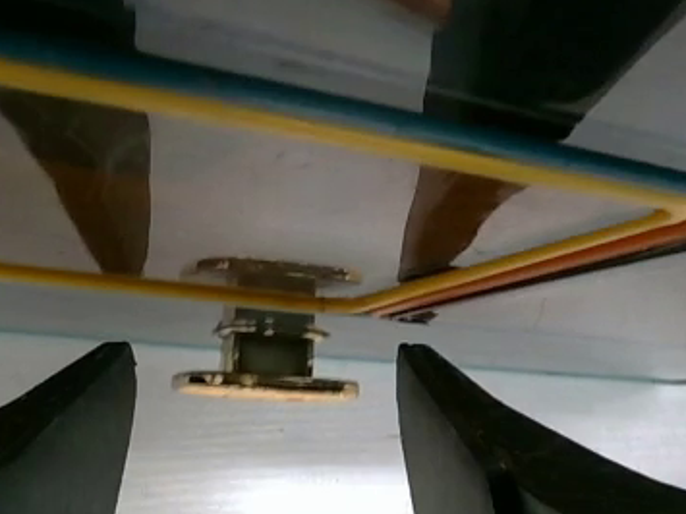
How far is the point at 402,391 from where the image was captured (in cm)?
14.0

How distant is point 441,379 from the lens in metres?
0.118

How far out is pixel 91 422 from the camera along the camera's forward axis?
117mm

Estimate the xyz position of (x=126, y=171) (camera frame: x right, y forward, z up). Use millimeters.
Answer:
(-19, 64, 7)

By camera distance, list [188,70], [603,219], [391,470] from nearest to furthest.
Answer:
[188,70]
[603,219]
[391,470]

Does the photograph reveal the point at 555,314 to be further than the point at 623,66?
Yes

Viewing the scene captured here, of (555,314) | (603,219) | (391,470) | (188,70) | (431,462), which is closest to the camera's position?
(188,70)

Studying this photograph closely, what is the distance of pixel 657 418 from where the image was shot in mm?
265

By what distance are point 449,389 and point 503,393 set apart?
13.0 centimetres

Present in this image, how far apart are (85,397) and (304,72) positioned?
8.1cm

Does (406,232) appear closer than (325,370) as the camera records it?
Yes

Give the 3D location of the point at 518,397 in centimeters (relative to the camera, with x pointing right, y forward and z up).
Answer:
(5.5, 24.0, -4.4)

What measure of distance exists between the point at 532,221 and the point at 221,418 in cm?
14.1

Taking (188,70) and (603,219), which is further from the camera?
(603,219)

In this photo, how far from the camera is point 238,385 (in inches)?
5.71

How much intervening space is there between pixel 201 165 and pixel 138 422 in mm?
142

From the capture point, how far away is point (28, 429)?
3.73 inches

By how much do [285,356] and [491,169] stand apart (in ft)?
0.324

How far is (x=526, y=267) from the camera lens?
0.301 ft

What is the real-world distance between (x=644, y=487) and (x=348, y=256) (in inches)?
1.62

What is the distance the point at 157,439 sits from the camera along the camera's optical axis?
190 millimetres

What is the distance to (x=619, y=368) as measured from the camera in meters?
0.226

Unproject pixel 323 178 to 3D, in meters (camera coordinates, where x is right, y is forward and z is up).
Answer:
(-0.002, 0.065, 0.007)
